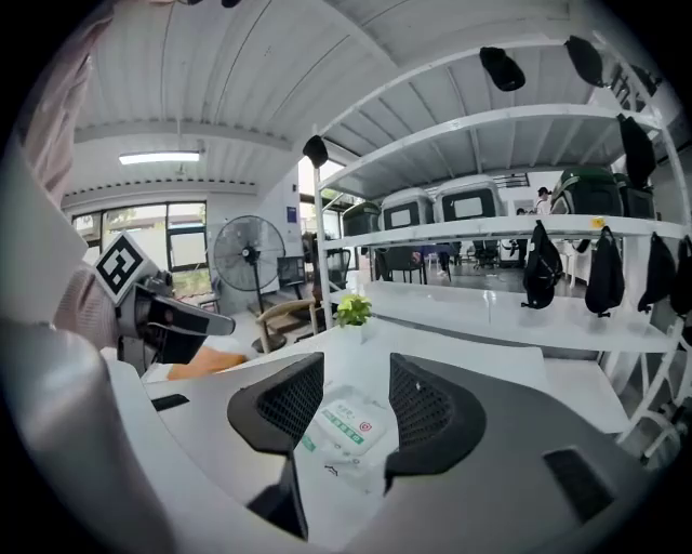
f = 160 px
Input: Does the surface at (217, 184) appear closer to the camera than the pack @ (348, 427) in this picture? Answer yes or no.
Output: no
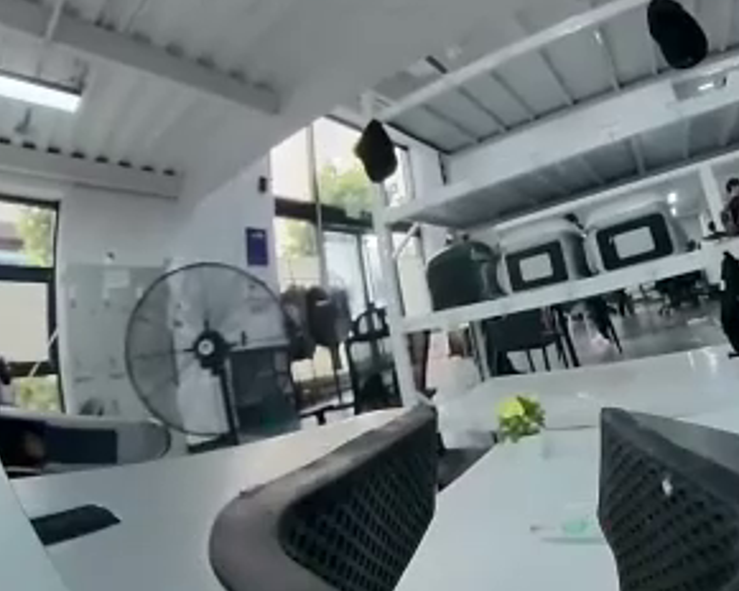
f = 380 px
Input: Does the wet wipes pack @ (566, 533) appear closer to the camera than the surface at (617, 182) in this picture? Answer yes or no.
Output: yes
